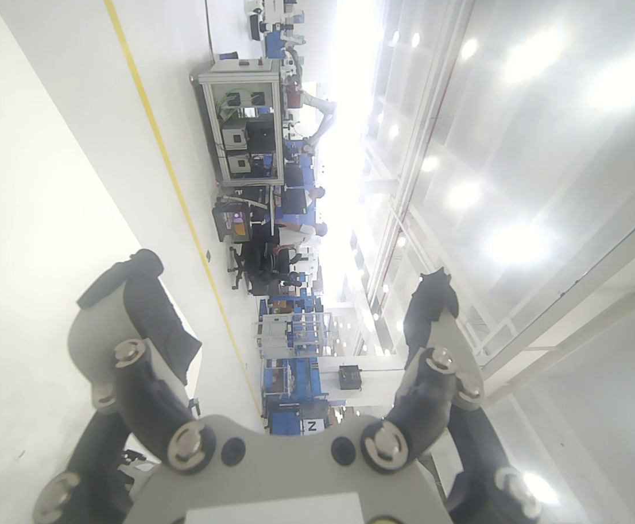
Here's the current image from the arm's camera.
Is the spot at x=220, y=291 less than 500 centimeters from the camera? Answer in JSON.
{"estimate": true}

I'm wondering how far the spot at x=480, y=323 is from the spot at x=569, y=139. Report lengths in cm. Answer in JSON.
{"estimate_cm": 339}

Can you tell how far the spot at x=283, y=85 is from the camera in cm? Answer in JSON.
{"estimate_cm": 300}

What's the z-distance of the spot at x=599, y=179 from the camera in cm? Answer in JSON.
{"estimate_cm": 357}

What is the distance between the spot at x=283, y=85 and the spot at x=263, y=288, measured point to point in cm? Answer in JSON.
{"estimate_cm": 332}

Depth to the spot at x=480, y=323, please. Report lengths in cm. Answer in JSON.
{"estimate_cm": 552}

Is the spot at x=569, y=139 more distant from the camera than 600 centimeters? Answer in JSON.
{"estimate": false}

